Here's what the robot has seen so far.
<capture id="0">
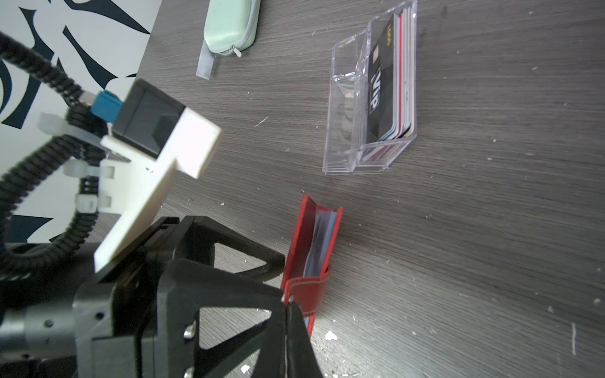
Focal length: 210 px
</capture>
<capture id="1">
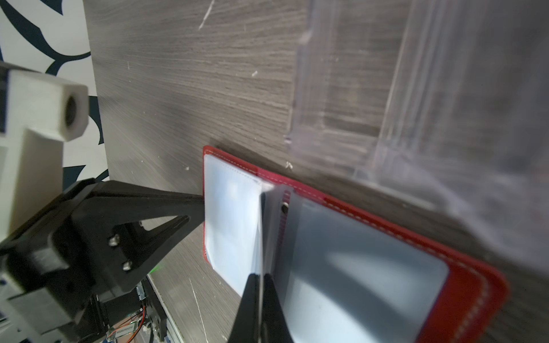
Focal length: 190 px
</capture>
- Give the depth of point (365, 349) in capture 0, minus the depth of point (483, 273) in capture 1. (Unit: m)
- 0.114 metres.
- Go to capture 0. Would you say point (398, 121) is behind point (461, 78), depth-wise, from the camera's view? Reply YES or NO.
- NO.
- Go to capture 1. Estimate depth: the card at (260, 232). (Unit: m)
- 0.115 metres.
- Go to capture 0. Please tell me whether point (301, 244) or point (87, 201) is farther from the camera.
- Point (301, 244).
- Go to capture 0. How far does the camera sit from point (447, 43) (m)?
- 0.191 metres.
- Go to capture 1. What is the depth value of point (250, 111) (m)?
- 0.116 metres.
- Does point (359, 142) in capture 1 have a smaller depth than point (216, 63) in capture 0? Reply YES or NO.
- YES.
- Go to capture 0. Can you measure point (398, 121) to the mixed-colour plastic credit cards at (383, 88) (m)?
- 0.031 metres.
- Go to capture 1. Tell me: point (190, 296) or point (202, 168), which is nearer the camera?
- Point (202, 168).
